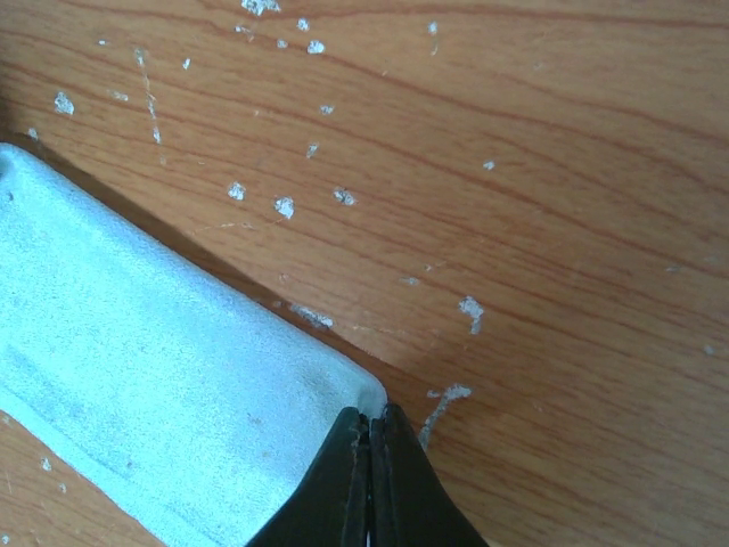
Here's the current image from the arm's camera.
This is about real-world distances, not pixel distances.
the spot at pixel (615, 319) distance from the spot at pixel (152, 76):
11.2 centimetres
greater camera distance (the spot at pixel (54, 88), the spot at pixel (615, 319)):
the spot at pixel (54, 88)
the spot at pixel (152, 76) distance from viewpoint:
10.2 centimetres
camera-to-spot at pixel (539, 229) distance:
8.5 centimetres
